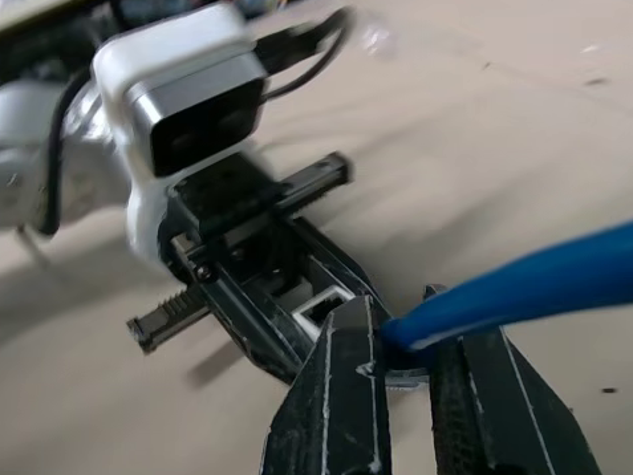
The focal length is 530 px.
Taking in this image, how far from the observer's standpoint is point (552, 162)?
241 mm

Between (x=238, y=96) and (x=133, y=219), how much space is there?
0.234 feet

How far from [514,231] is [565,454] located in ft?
0.55

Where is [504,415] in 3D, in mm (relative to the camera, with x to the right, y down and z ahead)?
(23, 22, 62)

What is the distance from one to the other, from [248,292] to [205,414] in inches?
2.25

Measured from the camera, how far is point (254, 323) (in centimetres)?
16.4

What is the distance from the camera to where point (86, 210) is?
26.1 centimetres

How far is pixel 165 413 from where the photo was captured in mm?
202

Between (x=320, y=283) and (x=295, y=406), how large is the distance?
119 mm

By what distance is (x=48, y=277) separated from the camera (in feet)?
1.02

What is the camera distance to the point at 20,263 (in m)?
0.34

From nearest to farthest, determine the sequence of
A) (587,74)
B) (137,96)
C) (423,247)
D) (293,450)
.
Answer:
1. (293,450)
2. (137,96)
3. (423,247)
4. (587,74)

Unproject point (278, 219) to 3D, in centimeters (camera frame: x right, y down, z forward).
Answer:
(-1.4, -0.7, 19.7)

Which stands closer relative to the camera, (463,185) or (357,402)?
(357,402)

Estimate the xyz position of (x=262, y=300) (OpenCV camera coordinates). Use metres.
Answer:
(-0.017, 0.020, 0.168)

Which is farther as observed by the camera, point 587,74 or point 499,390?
point 587,74

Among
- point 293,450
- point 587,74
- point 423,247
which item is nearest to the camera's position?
point 293,450

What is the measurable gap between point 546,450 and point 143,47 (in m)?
0.14

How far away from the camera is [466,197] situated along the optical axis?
9.48 inches

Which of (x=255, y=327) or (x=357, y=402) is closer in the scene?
(x=357, y=402)

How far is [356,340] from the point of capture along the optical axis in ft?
0.26

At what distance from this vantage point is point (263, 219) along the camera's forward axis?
0.633 ft

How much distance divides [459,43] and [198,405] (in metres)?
0.32
